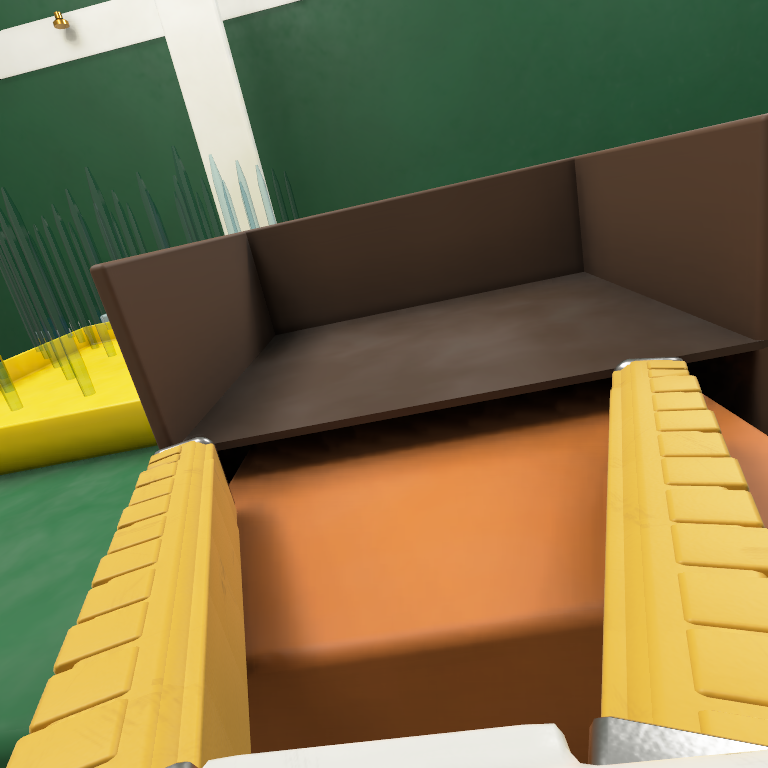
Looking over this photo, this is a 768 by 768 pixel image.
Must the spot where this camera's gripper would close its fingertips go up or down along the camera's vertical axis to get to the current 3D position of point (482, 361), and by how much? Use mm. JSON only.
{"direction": "up", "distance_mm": 27}

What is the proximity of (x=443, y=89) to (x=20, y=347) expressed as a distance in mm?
2015

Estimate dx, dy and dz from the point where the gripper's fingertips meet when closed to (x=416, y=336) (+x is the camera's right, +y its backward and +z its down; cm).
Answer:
(0.8, -11.0, -4.3)

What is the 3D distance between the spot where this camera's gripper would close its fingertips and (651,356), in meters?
0.09

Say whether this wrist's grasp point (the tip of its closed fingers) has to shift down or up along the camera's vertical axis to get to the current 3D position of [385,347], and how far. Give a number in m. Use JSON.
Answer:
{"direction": "up", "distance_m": 0.036}

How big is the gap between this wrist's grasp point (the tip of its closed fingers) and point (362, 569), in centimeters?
4.6

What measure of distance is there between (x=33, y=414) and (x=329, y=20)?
168.1 cm

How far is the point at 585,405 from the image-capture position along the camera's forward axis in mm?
198

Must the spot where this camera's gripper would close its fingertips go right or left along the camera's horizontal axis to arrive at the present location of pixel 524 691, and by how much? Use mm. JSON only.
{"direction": "right", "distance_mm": 22}

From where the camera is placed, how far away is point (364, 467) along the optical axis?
0.620 ft

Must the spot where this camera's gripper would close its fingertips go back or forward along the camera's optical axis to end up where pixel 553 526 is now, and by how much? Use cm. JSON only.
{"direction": "back", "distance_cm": 3.1}

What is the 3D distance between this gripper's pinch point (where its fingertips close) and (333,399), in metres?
0.06

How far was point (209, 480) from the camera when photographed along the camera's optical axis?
0.14 meters

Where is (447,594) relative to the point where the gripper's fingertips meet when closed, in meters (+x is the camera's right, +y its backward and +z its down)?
(0.006, 0.046, 0.031)

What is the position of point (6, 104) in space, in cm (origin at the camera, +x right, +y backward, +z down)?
(-138.9, -194.4, -102.8)

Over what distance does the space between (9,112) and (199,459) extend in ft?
8.08

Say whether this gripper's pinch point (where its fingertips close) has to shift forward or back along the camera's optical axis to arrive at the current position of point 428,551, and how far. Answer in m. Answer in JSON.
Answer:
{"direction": "back", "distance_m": 0.030}

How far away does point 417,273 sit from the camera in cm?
34.4

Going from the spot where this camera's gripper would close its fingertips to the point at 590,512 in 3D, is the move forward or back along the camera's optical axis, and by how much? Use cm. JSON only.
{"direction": "back", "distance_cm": 2.9}

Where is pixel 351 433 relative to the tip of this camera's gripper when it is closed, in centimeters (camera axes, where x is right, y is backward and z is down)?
(-2.2, -5.2, 0.3)
